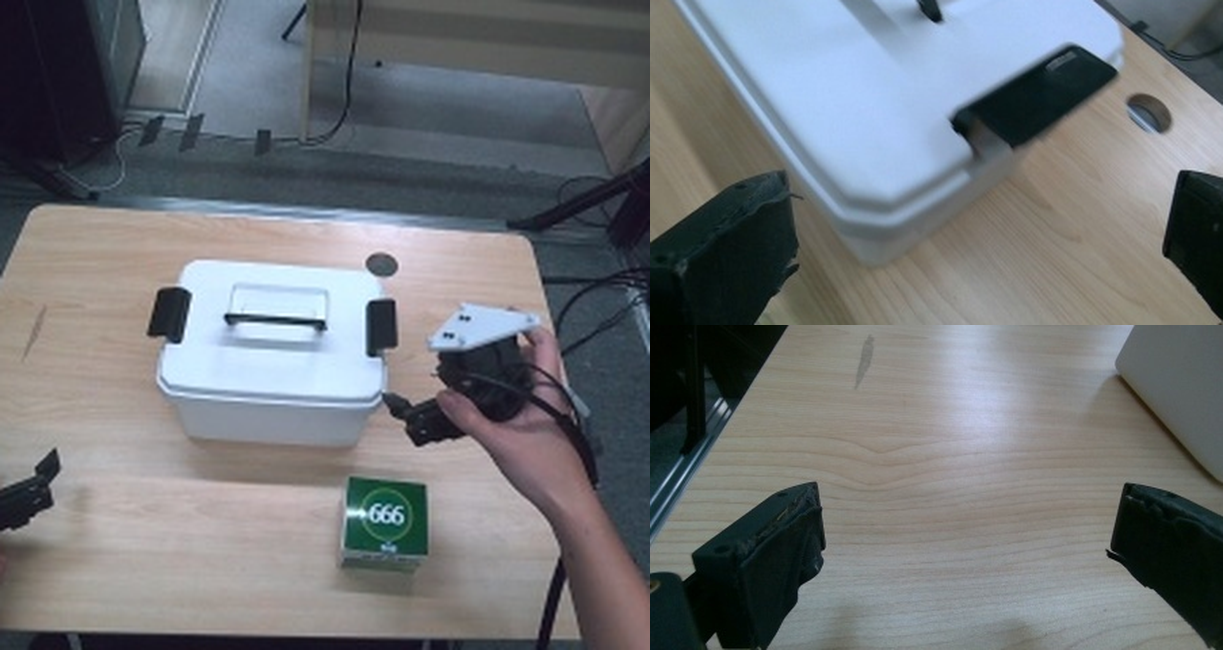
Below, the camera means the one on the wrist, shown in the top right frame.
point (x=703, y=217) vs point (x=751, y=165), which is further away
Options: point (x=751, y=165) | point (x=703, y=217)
point (x=751, y=165)

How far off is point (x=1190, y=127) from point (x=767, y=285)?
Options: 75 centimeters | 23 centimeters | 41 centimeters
41 centimeters

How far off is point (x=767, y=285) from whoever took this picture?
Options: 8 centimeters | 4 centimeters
8 centimeters

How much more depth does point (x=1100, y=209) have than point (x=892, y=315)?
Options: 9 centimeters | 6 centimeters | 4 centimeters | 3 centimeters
6 centimeters

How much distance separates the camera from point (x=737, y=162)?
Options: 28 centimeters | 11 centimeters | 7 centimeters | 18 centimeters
28 centimeters

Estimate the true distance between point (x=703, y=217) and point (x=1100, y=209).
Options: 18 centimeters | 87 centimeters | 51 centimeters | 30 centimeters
30 centimeters

